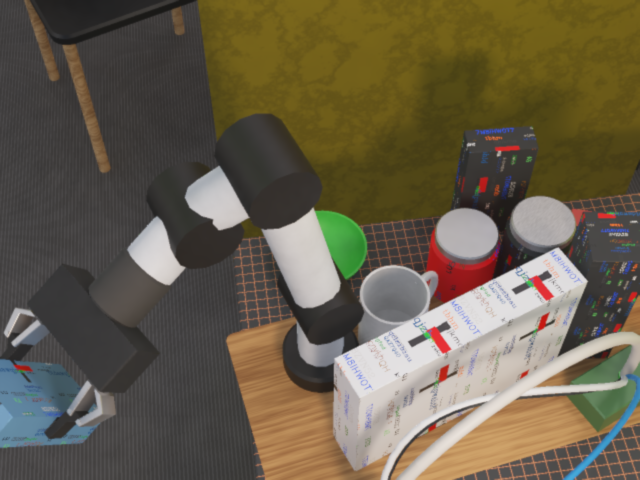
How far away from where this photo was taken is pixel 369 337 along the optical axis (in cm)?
118.7

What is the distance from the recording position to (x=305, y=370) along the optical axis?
117.8cm

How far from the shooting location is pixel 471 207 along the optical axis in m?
1.288

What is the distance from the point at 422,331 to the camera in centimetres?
102.5

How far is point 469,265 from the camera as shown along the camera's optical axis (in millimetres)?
1195

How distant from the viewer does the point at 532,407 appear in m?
1.185

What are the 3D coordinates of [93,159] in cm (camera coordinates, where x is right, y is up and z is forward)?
(-58.7, 20.9, 246.4)

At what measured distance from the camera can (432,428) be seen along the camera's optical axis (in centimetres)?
116.3

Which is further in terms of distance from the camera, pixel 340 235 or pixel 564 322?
pixel 340 235

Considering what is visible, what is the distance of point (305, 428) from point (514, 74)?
769mm

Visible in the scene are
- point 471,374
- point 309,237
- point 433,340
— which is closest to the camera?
point 309,237

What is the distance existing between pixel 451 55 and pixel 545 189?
0.455 meters

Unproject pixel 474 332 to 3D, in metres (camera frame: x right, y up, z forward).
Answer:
(0.166, -0.100, 1.024)

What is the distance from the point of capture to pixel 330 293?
105.3cm

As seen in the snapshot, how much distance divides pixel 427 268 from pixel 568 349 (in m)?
0.209

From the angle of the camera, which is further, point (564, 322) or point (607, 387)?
point (564, 322)

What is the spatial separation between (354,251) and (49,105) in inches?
60.49

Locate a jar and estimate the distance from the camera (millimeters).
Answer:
(462, 252), 1188 millimeters
